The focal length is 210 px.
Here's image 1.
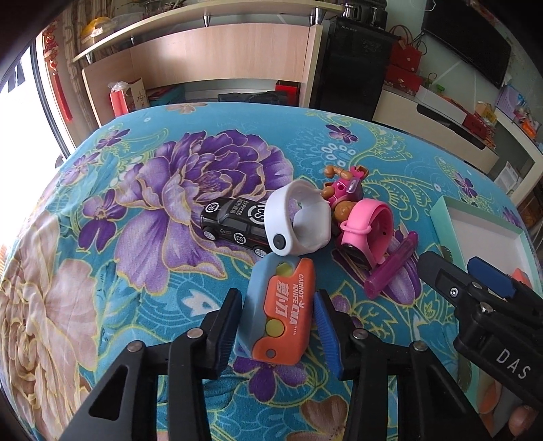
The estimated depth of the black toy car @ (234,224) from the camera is 14 centimetres.
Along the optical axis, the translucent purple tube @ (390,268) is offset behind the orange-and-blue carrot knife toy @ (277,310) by 3 centimetres.
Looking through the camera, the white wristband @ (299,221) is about 15 centimetres away.
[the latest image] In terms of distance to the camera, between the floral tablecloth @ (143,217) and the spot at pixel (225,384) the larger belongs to the floral tablecloth @ (143,217).
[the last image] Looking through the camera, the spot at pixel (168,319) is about 12 centimetres away.
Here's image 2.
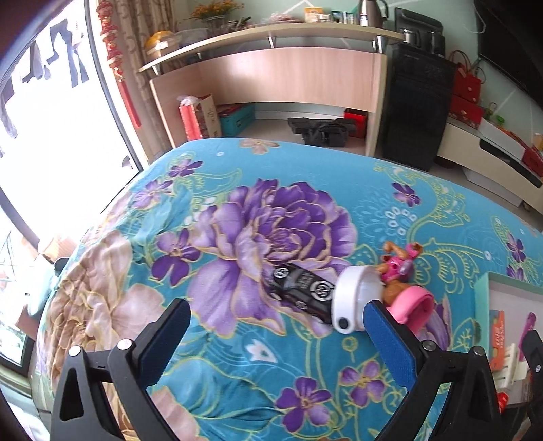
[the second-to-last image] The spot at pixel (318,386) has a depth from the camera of 11 centimetres.
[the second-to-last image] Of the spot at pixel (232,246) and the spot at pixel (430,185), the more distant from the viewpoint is the spot at pixel (430,185).
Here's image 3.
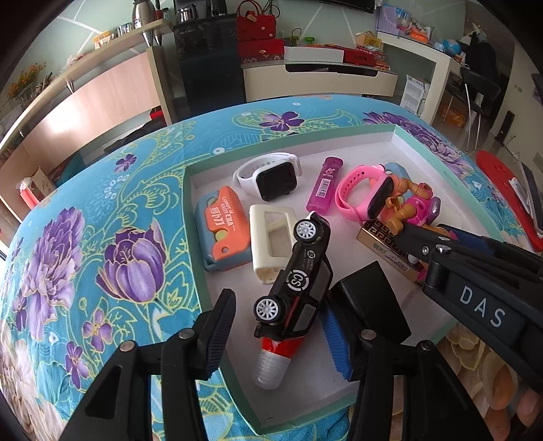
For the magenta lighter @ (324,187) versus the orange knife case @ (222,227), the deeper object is the magenta lighter.
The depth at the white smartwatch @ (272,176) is 18 centimetres.
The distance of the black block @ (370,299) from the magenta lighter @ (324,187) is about 12 centimetres.
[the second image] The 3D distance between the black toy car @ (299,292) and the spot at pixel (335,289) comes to 3 centimetres.
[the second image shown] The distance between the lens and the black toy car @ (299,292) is 17 centimetres.
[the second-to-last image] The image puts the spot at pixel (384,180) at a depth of 27 centimetres.
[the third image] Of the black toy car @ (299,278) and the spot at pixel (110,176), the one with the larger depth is the spot at pixel (110,176).
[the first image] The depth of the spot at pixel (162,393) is 9 centimetres.
